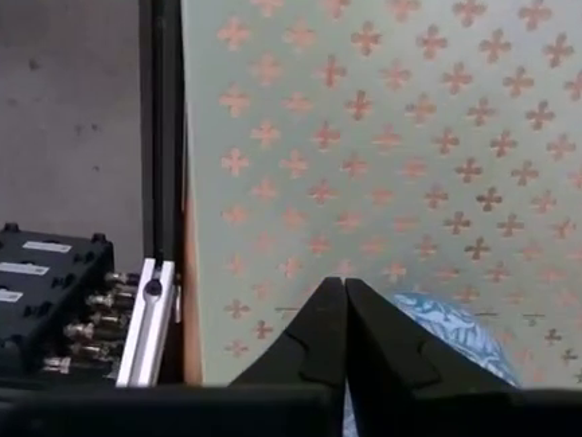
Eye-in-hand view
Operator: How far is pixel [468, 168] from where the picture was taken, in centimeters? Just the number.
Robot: 11.8
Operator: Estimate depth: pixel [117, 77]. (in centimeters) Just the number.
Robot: 105.2
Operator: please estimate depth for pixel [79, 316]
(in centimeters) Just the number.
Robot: 40.2
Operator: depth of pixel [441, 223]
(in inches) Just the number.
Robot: 4.9
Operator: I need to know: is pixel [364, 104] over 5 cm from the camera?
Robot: Yes
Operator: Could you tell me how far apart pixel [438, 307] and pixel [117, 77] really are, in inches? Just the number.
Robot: 43.0
